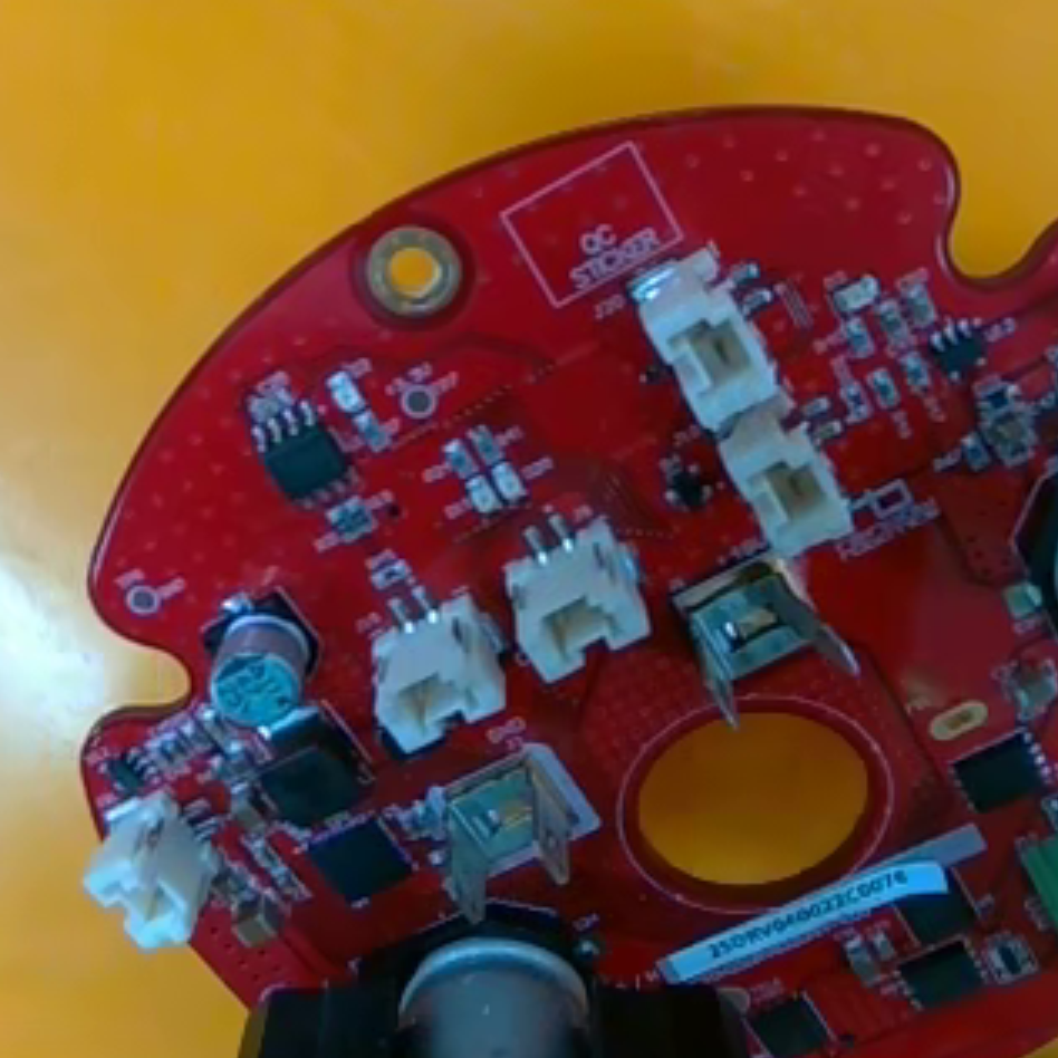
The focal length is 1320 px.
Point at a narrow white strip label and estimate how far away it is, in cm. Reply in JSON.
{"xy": [858, 895], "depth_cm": 11.7}
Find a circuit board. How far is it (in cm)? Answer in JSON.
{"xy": [507, 493], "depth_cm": 10.4}
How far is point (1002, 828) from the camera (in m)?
0.113
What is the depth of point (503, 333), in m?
0.100
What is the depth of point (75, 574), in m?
0.131
